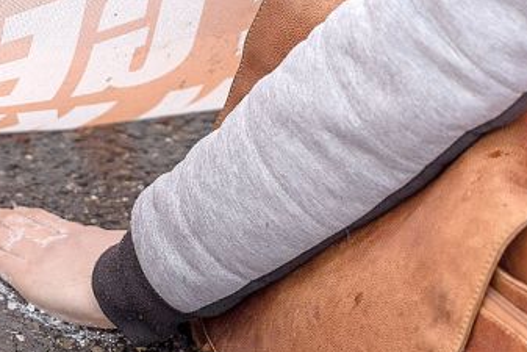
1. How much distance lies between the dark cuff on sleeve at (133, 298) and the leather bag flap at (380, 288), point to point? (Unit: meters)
0.20 m
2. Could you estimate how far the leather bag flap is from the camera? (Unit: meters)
1.35 m
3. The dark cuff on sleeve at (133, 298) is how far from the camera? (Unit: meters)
1.49 m
